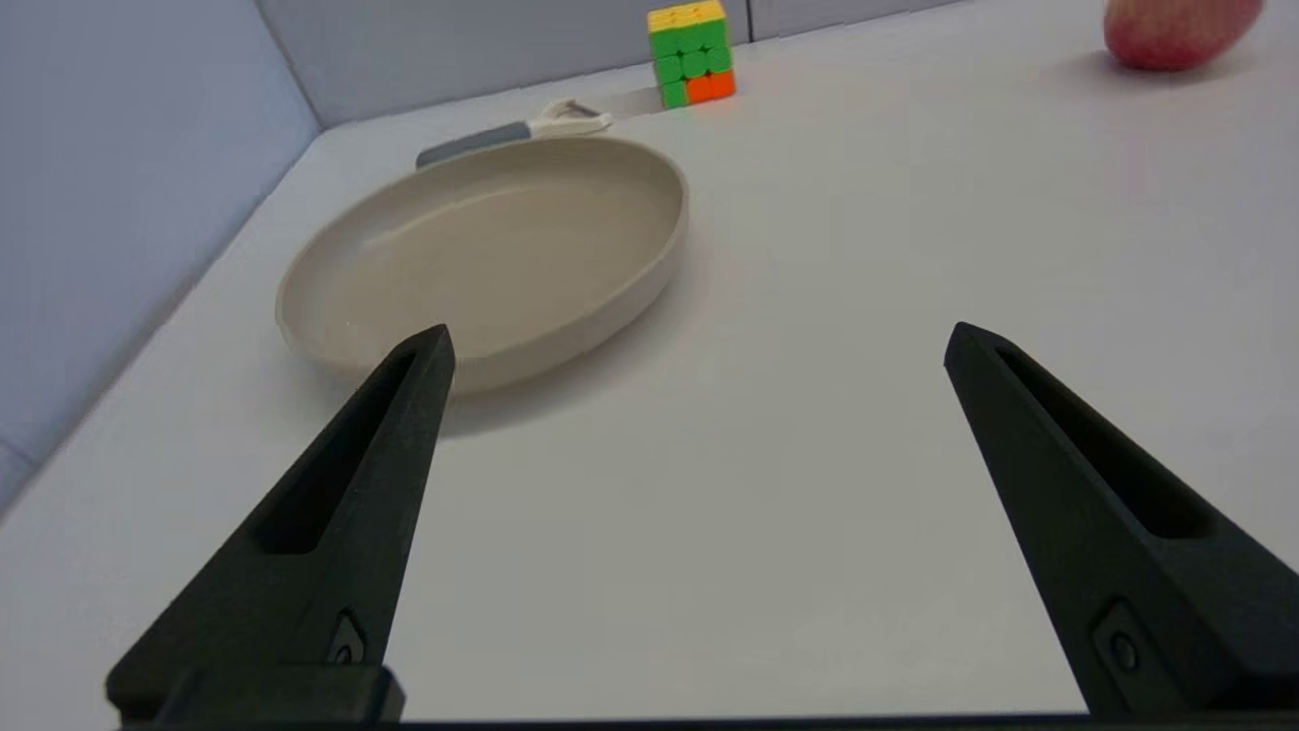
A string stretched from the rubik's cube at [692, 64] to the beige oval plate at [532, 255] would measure 21.9 cm.
